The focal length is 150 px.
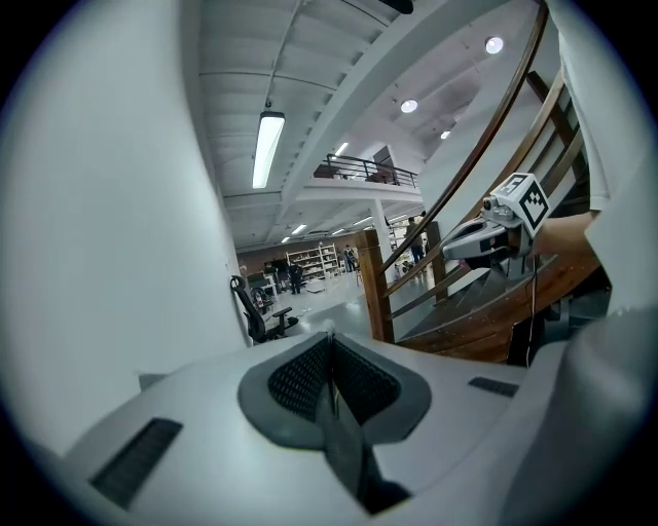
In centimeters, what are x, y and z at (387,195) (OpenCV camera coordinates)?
(176.8, -193.4, 426.5)

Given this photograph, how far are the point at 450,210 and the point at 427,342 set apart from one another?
5.868ft

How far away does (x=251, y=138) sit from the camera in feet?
4.333

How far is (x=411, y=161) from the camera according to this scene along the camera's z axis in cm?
526.5

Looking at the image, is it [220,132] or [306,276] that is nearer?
[220,132]

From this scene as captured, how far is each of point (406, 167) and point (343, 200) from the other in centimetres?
363.3

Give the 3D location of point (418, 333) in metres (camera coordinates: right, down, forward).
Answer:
(0.796, 0.642, 1.168)

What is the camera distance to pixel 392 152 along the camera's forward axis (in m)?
4.834

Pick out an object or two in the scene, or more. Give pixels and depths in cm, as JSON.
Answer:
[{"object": "long ceiling strip light", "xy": [268, 145], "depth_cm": 113.9}]

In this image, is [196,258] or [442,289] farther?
[442,289]

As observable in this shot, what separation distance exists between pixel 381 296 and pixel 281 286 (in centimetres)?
470.0

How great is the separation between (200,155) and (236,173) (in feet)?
3.606

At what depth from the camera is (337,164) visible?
3.927 metres

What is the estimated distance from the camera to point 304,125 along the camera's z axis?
1376mm

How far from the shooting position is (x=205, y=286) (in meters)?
0.756

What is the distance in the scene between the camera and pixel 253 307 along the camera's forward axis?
158.8 centimetres

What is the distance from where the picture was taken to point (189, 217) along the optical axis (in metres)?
0.660

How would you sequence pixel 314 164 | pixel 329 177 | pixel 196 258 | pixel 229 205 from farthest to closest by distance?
pixel 329 177, pixel 229 205, pixel 314 164, pixel 196 258
